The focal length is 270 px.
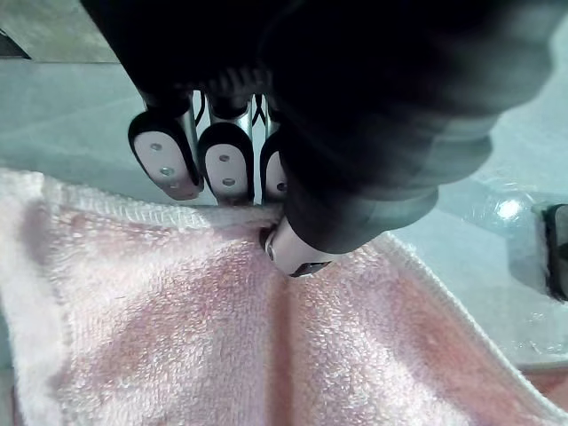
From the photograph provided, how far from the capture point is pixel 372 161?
6.1 centimetres

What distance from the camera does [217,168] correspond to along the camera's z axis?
0.104 meters

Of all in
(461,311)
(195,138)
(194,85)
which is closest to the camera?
(194,85)

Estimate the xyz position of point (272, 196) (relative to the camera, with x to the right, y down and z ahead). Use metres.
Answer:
(-0.008, -0.010, 0.111)

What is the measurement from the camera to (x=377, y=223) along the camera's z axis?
7.6cm

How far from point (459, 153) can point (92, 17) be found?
8.9 cm

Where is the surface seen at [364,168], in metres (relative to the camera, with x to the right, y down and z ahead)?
(0.017, -0.012, 0.062)

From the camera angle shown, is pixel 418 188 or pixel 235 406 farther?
pixel 235 406

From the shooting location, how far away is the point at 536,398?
149 millimetres

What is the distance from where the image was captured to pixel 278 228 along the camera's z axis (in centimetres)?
10.6

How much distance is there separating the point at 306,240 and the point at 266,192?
3.1 cm

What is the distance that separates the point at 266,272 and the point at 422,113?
0.088 m

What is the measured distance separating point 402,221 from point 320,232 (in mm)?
24

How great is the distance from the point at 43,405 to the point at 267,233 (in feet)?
0.423

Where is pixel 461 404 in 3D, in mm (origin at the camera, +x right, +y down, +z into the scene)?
(89, 97, 141)

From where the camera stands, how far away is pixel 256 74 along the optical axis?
2.74 inches

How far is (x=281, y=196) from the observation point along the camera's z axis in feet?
0.353

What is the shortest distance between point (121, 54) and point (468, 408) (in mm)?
211

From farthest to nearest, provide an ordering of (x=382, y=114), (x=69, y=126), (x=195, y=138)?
(x=69, y=126), (x=195, y=138), (x=382, y=114)

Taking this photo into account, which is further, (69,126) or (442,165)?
(69,126)

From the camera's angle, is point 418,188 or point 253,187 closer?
point 418,188

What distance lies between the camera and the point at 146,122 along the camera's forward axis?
8.9cm

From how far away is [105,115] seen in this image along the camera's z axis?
0.638ft
